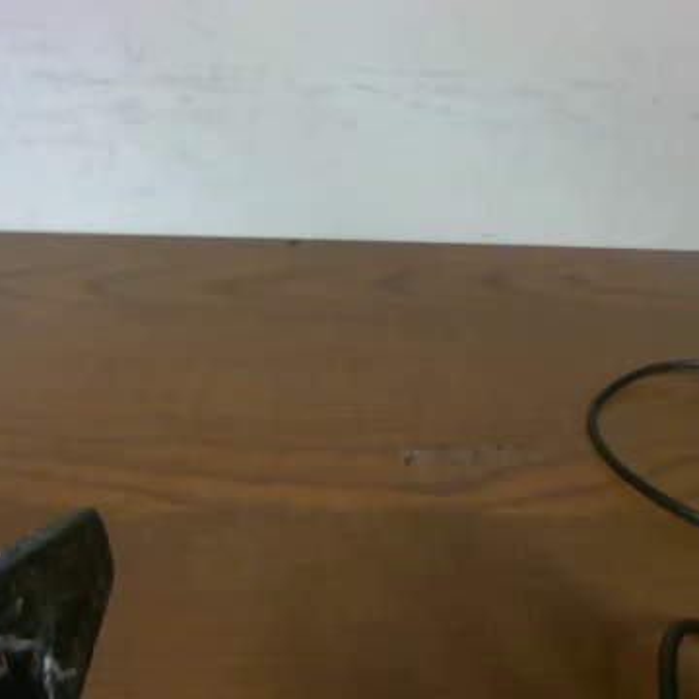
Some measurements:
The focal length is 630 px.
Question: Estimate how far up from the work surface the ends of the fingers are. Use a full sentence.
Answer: The fingertips are 6.5 inches off the work surface.

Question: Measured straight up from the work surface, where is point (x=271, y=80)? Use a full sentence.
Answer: Point (x=271, y=80) is 5.6 inches above the work surface.

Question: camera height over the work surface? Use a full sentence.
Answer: The lens's height over the work surface is 9.6 inches.

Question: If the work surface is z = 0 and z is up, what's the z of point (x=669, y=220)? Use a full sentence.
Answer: Point (x=669, y=220) is 1.2 inches above the work surface.

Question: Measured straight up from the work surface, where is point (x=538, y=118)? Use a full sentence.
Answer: Relative to the work surface, the height of point (x=538, y=118) is 4.7 inches.

